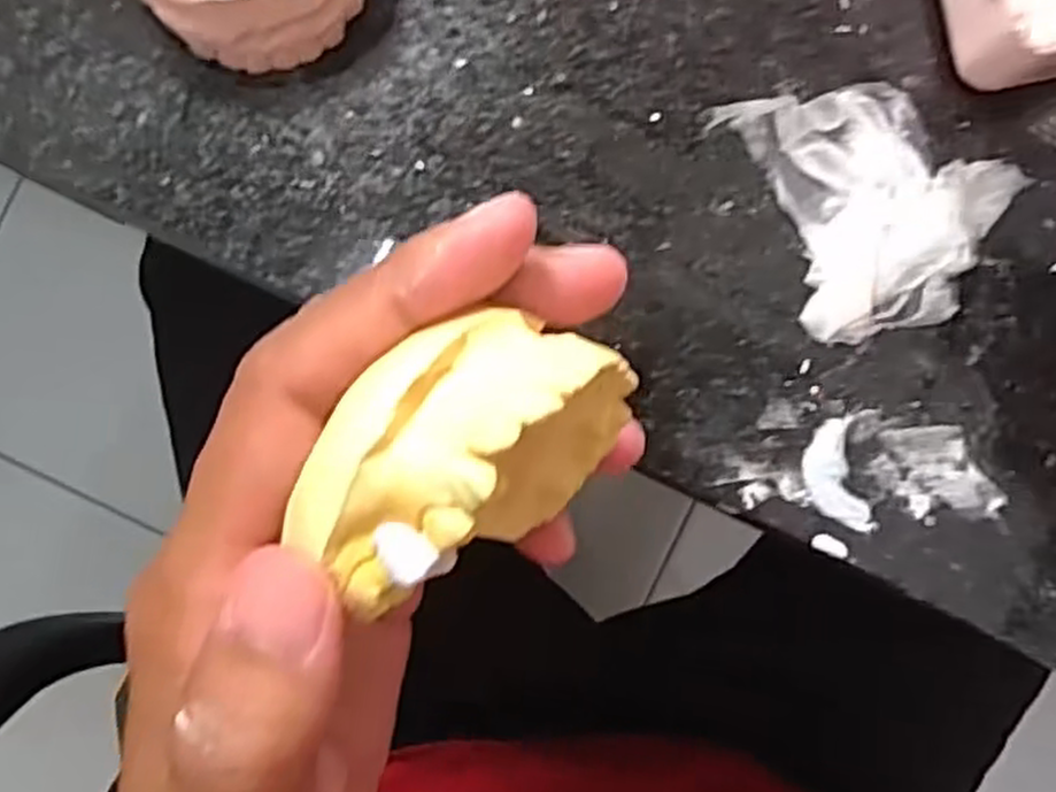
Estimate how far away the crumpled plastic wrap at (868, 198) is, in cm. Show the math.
Edges: (707, 117), (1026, 184)
True size ~ 7.1 cm
Size in pixels = sqrt((1026 - 707)**2 + (184 - 117)**2) = 326 px
Focal length ~ 880 px
Distance = focal length * true size / size in pixels = 880 * 7.1 / 326 = 19.2 cm
